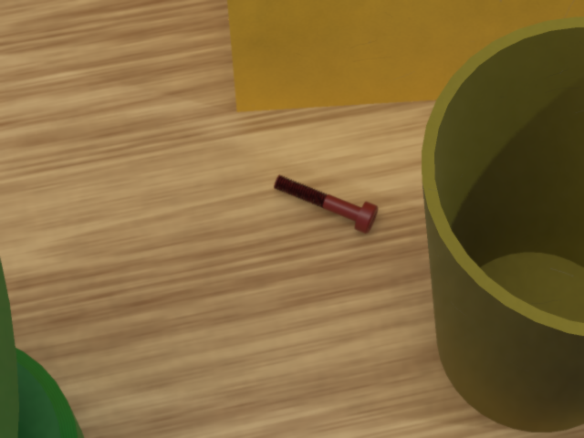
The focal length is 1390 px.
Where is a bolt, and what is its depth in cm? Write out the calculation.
Location: (330, 203)
Opposite edges: (276, 181), (373, 220)
Apparent size = sqrt((373 - 276)^2 + (220 - 181)^2) = 105 px
True size ≈ 3.3 cm
Distance = focal length * true size / apparent size = 1390 * 3.3 / 105 = 43.7 cm
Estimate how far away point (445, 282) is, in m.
0.335
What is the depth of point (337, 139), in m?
0.446
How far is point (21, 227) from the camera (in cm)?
43.3
